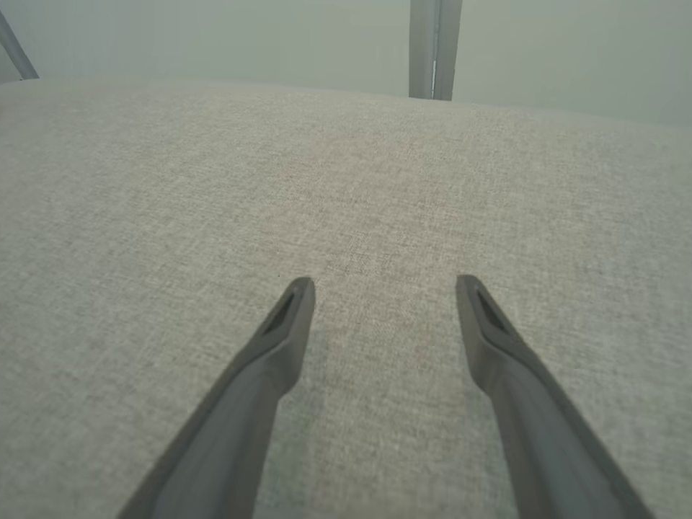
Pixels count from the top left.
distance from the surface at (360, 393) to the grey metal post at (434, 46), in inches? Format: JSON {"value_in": 20.1}
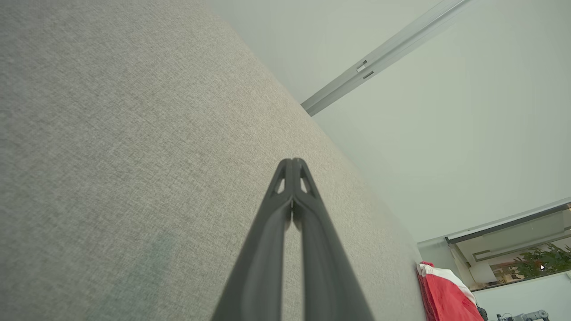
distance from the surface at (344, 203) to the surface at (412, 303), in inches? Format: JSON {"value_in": 9.3}
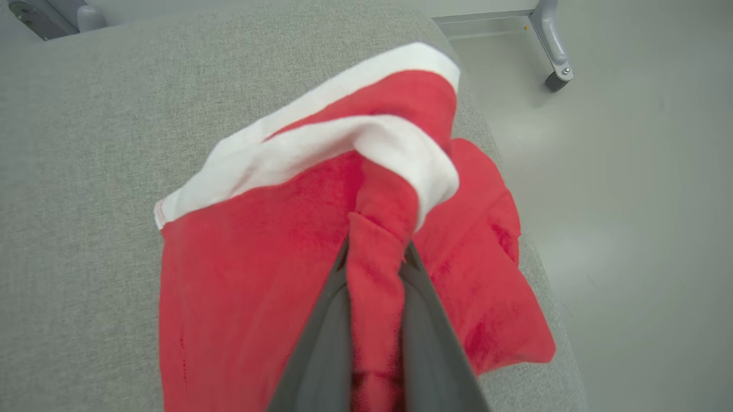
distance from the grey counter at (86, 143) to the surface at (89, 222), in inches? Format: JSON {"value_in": 2.2}
